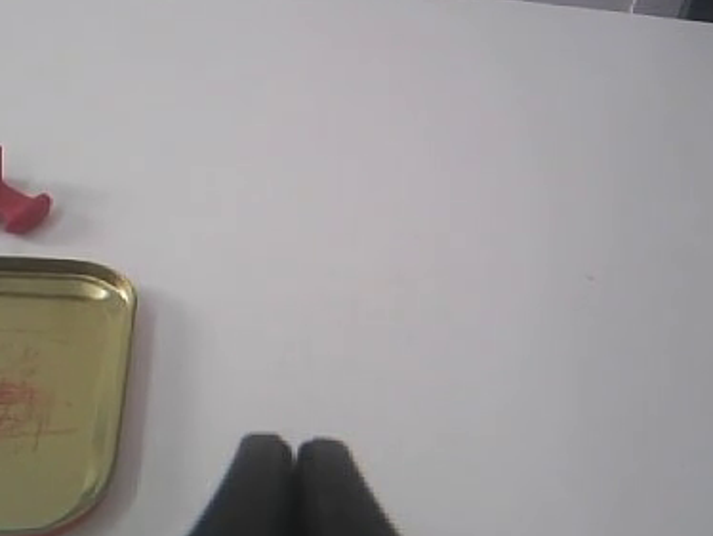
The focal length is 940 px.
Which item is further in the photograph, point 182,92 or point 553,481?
point 182,92

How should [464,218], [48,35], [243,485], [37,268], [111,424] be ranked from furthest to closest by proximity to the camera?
[48,35] > [464,218] > [37,268] > [111,424] > [243,485]

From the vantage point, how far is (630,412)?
0.373m

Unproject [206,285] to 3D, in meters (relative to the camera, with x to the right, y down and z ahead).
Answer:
(-0.065, 0.007, 0.403)

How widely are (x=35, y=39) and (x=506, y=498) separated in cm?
41.2

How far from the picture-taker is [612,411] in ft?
1.220

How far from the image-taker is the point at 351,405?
35.9 centimetres

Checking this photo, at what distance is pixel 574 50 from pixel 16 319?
41.6cm

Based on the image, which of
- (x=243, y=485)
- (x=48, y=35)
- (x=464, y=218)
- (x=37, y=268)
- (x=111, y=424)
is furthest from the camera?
(x=48, y=35)

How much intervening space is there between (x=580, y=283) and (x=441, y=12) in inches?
11.76

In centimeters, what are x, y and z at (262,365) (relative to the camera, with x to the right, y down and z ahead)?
(-3.7, 3.8, 36.8)

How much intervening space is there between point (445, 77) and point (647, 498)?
1.039ft

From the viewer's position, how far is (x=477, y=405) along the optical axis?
0.366 m

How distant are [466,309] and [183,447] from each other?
141 millimetres

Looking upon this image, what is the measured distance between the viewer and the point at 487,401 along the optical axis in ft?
1.209

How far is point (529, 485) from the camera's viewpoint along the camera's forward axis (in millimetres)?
339

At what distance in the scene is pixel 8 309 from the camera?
1.234ft

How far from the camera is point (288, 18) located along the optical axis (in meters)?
0.633

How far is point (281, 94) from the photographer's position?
547 millimetres

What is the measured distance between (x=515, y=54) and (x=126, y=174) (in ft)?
0.932

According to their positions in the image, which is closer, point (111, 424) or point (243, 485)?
point (243, 485)

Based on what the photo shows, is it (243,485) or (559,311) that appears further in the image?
(559,311)

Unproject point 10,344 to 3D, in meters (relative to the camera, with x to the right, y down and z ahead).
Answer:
(-0.135, 0.030, 0.361)
